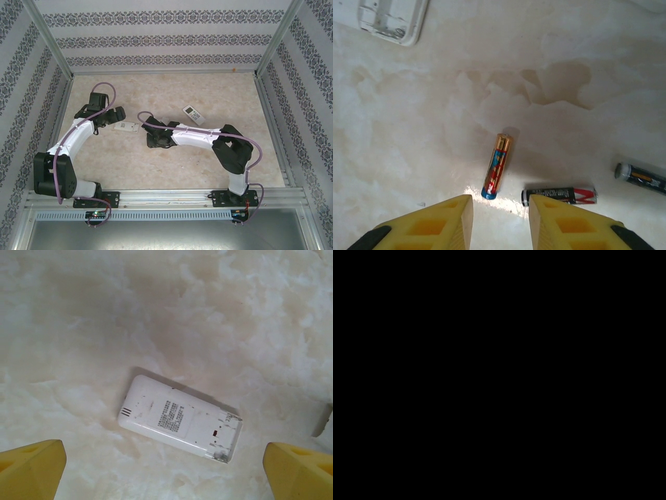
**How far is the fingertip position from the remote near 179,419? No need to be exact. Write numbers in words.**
Eleven centimetres.

